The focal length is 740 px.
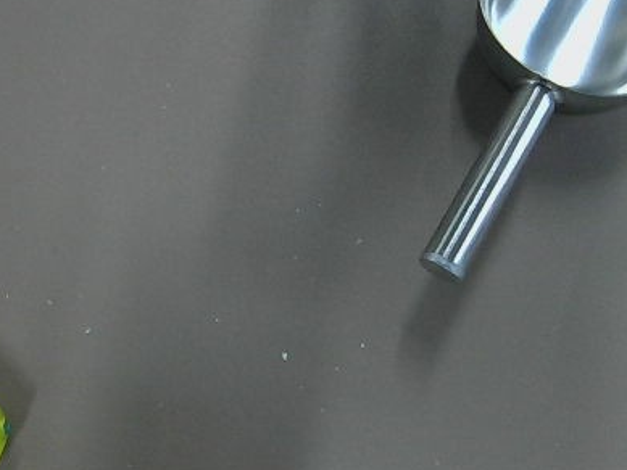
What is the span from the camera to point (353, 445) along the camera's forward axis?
354mm

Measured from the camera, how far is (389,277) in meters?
0.364

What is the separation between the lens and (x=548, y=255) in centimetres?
36.5

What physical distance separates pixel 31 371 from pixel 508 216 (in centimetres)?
24.4

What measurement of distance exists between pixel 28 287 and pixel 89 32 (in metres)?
0.138

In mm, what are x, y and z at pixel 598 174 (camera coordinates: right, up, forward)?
(136, 29, 370)

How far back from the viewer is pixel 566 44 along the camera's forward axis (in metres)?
0.342

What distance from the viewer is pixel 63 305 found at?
36.4 cm

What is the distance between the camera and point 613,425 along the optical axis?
0.354 meters

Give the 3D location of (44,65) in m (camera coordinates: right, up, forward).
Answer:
(-0.143, 0.090, 0.381)

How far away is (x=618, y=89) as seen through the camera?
329 millimetres

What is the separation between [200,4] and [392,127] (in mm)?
121

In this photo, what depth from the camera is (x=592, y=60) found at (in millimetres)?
342

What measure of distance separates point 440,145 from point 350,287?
0.083m

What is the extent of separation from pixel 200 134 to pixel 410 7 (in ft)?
0.413

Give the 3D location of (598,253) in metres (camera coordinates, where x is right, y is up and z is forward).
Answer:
(0.133, -0.008, 0.364)

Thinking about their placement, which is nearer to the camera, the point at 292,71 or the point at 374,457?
the point at 374,457

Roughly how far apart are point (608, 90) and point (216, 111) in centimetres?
18.1

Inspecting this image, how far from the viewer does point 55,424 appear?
1.168 feet
